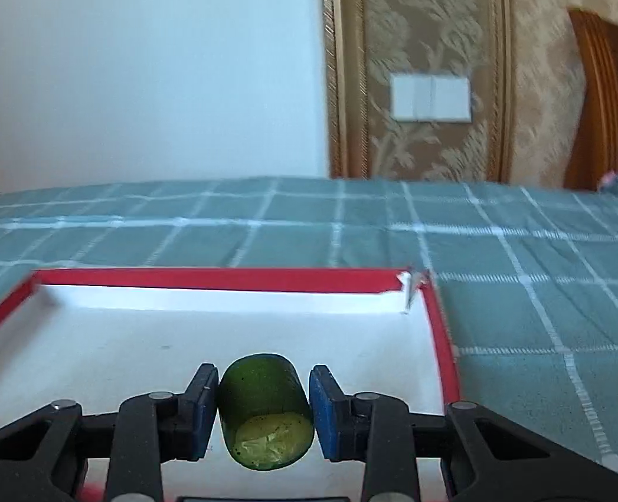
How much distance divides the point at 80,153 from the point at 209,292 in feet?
2.158

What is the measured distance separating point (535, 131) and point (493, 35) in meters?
0.264

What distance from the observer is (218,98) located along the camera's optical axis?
80.4cm

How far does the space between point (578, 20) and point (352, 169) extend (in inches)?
26.40

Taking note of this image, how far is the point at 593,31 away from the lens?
761 millimetres

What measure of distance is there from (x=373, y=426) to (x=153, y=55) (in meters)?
0.838

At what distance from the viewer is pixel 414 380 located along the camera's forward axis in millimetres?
247

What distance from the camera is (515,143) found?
2.980 ft

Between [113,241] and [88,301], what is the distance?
140 mm

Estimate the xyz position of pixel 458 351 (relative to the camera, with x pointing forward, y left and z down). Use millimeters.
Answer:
(274, -99, 65)

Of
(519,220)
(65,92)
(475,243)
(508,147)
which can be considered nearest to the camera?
(475,243)

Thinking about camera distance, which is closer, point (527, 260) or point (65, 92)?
point (527, 260)

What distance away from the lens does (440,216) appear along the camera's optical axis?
48.1cm

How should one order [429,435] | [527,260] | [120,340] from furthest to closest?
[527,260] → [120,340] → [429,435]

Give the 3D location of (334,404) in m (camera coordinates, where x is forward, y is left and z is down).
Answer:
(0.098, -0.006, 0.035)

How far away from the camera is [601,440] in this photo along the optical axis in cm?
19.2

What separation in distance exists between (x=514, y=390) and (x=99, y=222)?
1.557ft

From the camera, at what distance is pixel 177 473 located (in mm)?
190

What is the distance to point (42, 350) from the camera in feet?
0.886

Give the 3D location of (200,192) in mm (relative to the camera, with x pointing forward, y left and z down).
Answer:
(573, 144, -79)

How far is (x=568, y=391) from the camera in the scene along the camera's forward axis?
9.08 inches

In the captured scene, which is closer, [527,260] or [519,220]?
[527,260]

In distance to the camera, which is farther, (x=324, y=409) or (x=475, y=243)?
(x=475, y=243)
